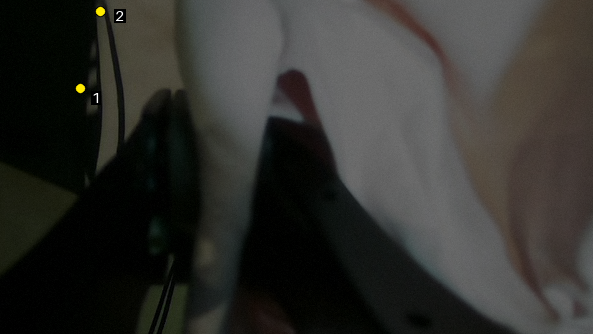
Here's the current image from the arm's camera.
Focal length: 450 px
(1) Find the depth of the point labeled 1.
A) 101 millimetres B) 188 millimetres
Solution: B
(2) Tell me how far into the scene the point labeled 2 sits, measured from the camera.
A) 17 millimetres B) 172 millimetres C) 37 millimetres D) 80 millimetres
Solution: B
